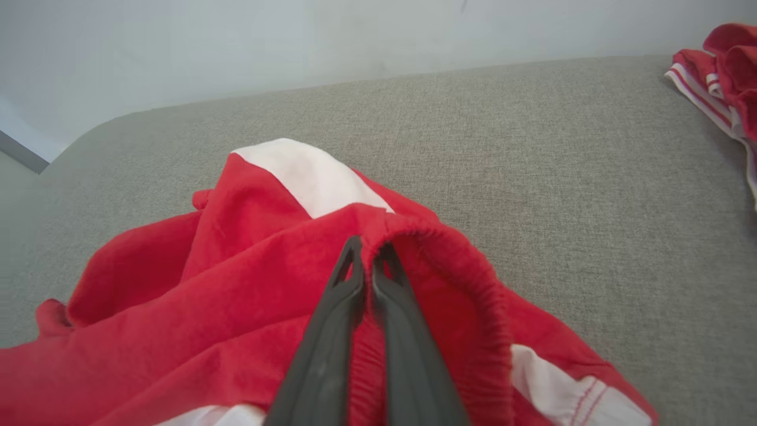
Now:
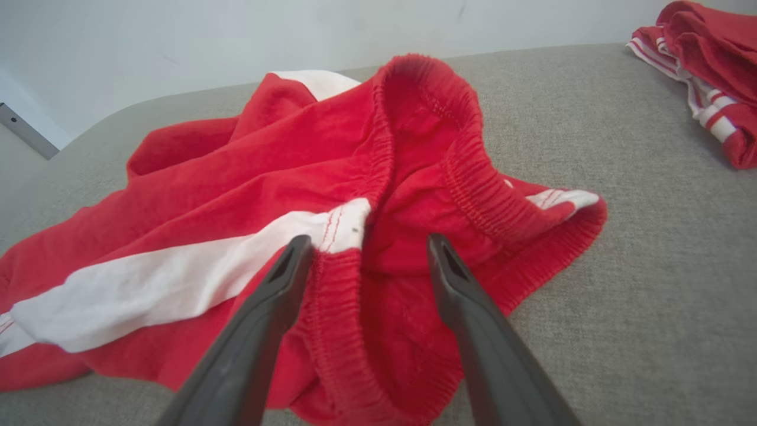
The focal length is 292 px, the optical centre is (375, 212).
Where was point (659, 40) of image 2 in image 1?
[710, 77]
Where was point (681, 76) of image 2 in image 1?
[736, 132]
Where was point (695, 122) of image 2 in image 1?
[755, 212]
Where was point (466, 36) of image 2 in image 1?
[470, 33]
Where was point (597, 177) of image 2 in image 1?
[637, 301]
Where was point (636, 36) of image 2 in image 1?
[678, 61]
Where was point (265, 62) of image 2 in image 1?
[241, 60]
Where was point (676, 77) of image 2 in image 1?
[730, 132]
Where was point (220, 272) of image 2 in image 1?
out of view
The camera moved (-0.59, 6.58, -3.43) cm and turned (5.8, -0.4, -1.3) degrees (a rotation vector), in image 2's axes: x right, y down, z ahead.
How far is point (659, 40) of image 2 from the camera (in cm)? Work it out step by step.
Match in image 1: (710, 77)
Lens distortion: too large to triangulate
Depth by eye ≈ 19.2 cm
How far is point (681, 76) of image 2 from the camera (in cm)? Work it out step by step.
Match in image 1: (736, 132)
Lens distortion: too large to triangulate
Depth by eye ≈ 17.2 cm
